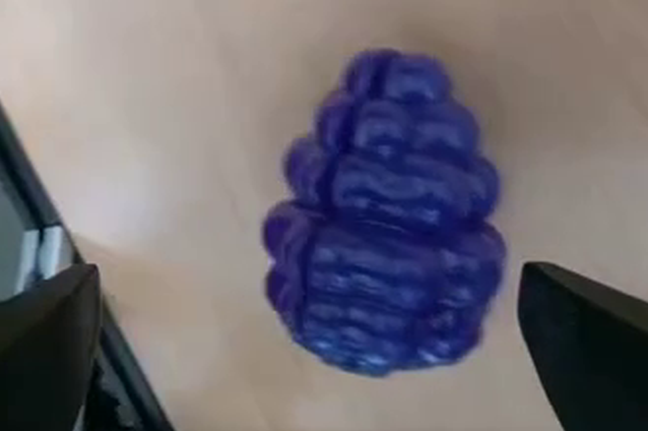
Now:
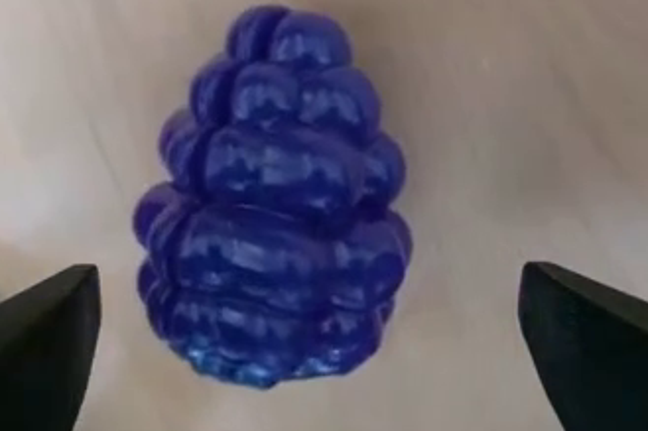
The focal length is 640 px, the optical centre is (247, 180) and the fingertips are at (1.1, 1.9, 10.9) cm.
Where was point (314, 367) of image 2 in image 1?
[425, 358]
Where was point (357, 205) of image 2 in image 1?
[463, 220]
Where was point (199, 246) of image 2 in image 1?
[328, 256]
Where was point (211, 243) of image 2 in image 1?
[339, 252]
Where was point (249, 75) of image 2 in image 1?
[369, 111]
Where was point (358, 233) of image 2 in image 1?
[462, 243]
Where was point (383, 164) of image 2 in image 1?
[482, 183]
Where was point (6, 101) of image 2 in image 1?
[131, 126]
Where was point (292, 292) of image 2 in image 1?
[408, 293]
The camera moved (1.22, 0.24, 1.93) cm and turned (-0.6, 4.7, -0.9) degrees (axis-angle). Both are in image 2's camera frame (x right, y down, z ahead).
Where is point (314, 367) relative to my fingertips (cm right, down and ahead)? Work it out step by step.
In image 1: (425, 358)
Lens distortion: small
With the camera's turn undone = (425, 358) rotated by (0.6, -4.7, 0.9) degrees = (366, 350)
Shift in x = 366 - 314 = 52 px
Pixels from centre = 366 - 247 = 119 px
Depth = (focal length * move right - pixels from centre * move ahead) / shift = (640 * 1.22 - 119 * 1.93) / 52 = (780.8 - 229.67) / 52 = 551.13 / 52 = 10.6 cm
Right of the camera = (x - centre x) * depth / focal length = (314 - 247) * 10.6 / 640 = 1.1 cm
Down from the camera = (y - centre y) * depth / focal length = (367 - 180) * 10.6 / 640 = 3.1 cm
From the fingertips = (right, down, depth) - fingertips = (1.1, 3.1, 10.6) - (1.1, 1.9, 10.9) = (0.0, 1.2, -0.3) cm
If I closed now, would that point be between the fingertips? maybe
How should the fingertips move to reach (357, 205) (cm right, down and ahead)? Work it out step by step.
In image 1: (463, 220)
Lens distortion: small
With the camera's turn undone = (463, 220) rotated by (0.6, -4.7, 0.9) degrees = (405, 215)
Shift in x = 405 - 357 = 48 px
Pixels from centre = 405 - 247 = 158 px
Depth = (focal length * move right - pixels from centre * move ahead) / shift = (640 * 1.22 - 158 * 1.93) / 48 = (780.8 - 304.94) / 48 = 475.86 / 48 = 9.9 cm
Right of the camera = (x - centre x) * depth / focal length = (357 - 247) * 9.9 / 640 = 1.7 cm
Down from the camera = (y - centre y) * depth / focal length = (205 - 180) * 9.9 / 640 = 0.4 cm
From the fingertips = (right, down, depth) - fingertips = (1.7, 0.4, 9.9) - (1.1, 1.9, 10.9) = (0.6, -1.5, -1.0) cm
If I closed now, would that point be between the fingertips? maybe
